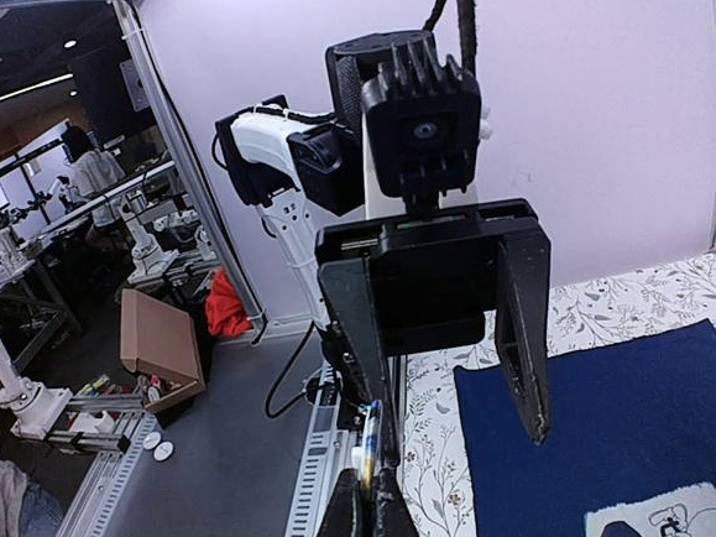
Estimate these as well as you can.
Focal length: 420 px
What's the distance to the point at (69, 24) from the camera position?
315.8 cm
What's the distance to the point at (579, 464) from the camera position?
43.1 cm
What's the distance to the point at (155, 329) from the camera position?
74.0 cm
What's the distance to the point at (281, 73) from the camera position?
62.7 cm
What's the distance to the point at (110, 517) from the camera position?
53.4 cm
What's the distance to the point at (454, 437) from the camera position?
53.5 cm
